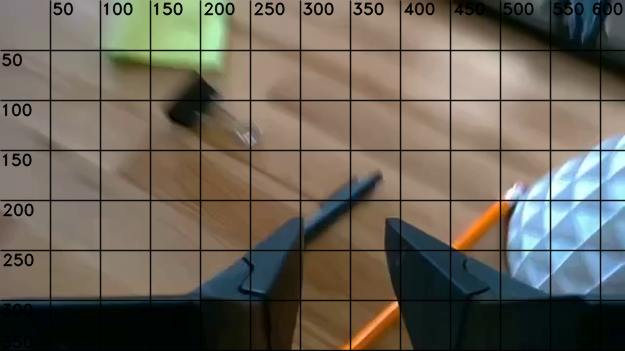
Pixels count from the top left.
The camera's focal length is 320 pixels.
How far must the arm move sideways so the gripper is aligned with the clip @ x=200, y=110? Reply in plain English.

3.5 inches to the left to line up with the clip @ x=200, y=110.

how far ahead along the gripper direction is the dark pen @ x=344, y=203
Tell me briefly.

About 3.3 inches along the axis.

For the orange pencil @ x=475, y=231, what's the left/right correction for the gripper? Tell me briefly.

Just about 3.5 inches to the right.

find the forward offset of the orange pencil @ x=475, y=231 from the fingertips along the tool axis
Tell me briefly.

3.1 inches or so.

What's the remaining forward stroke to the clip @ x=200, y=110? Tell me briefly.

About 4.6 inches, forward only.

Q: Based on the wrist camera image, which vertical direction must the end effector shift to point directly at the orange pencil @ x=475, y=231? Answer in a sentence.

The gripper should go down.

